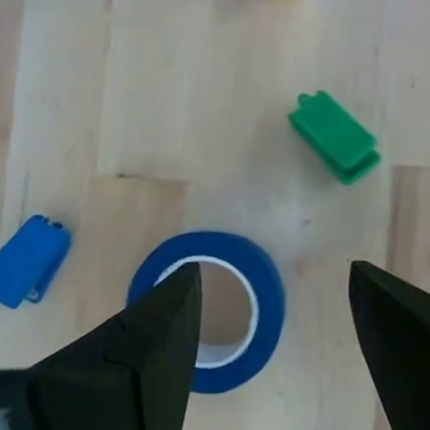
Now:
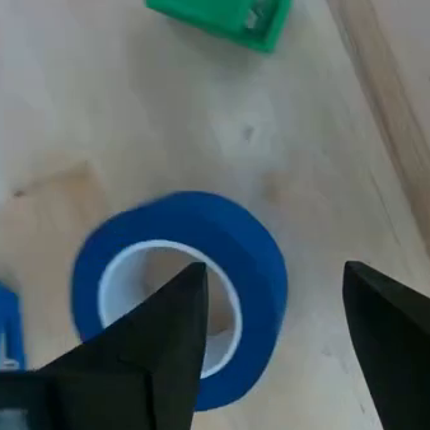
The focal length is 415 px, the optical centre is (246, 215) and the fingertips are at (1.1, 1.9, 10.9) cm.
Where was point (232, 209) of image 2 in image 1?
[273, 265]
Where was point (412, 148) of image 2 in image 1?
[404, 265]
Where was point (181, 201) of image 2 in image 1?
[245, 244]
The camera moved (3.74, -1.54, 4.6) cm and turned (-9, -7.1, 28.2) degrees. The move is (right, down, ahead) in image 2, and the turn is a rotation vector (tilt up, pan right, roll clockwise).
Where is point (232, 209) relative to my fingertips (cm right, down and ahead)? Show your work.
Same point in image 1: (273, 265)
Lens distortion: small
Without the rotation = (273, 265) rotated by (9, 7.1, -28.2) degrees = (328, 171)
Disparity in x = 328 - 232 = 96 px
Pixels from centre = 328 - 246 = 82 px
Depth = (focal length × move right - pixels from centre × move ahead) / disparity = (415 × 3.74 - 82 × 4.6) / 96 = (1552.1 - 377.2) / 96 = 1174.9 / 96 = 12.2 cm
Right of the camera = (x - centre x) × depth / focal length = (232 - 246) × 12.2 / 415 = -0.4 cm
Down from the camera = (y - centre y) × depth / focal length = (209 - 215) × 12.2 / 415 = -0.2 cm
From the fingertips = (right, down, depth) - fingertips = (-0.4, -0.2, 12.2) - (1.1, 1.9, 10.9) = (-1.5, -2.1, 1.3) cm
Between the fingers? no
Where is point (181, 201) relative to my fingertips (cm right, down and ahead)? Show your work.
Same point in image 1: (245, 244)
Lens distortion: small
Without the rotation = (245, 244) rotated by (9, 7.1, -28.2) degrees = (293, 166)
Disparity in x = 293 - 181 = 112 px
Pixels from centre = 293 - 246 = 47 px
Depth = (focal length × move right - pixels from centre × move ahead) / disparity = (415 × 3.74 - 47 × 4.6) / 112 = (1552.1 - 216.2) / 112 = 1335.9 / 112 = 11.9 cm
Right of the camera = (x - centre x) × depth / focal length = (181 - 246) × 11.9 / 415 = -1.9 cm
Down from the camera = (y - centre y) × depth / focal length = (201 - 215) × 11.9 / 415 = -0.4 cm
From the fingertips = (right, down, depth) - fingertips = (-1.9, -0.4, 11.9) - (1.1, 1.9, 10.9) = (-3.0, -2.3, 1.0) cm
Between the fingers? no
